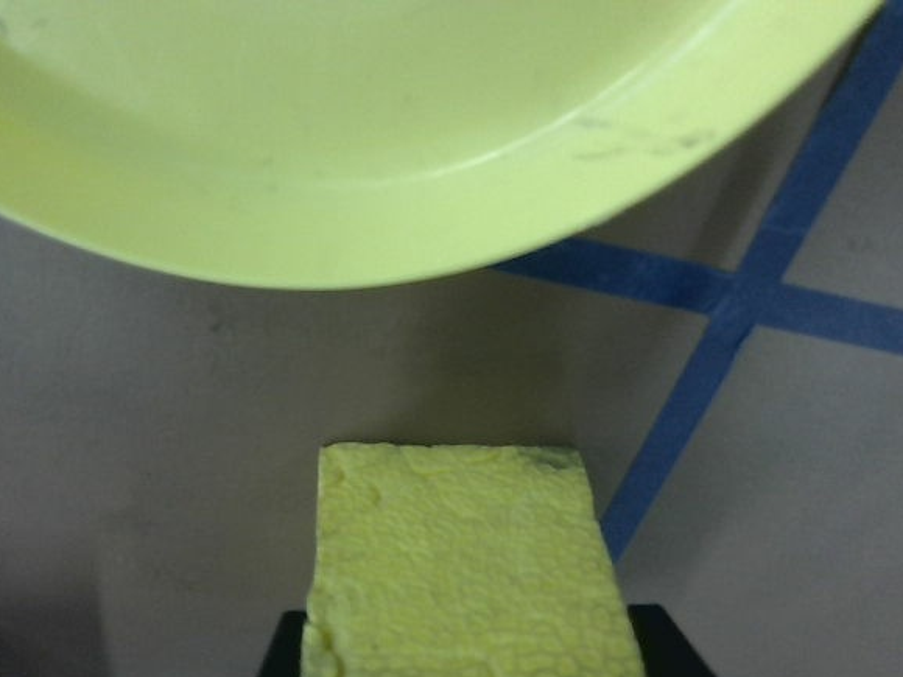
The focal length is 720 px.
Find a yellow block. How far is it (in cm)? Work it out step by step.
Location: (469, 592)
Edge pixels: (309, 594), (620, 594)
Apparent size = 620 − 309 = 311 px
True size ≈ 5.7 cm
Depth = focal length × true size / apparent size = 720 × 5.7 / 311 = 13.2 cm
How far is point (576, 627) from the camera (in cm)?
12.6
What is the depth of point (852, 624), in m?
0.210
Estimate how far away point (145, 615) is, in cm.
19.5
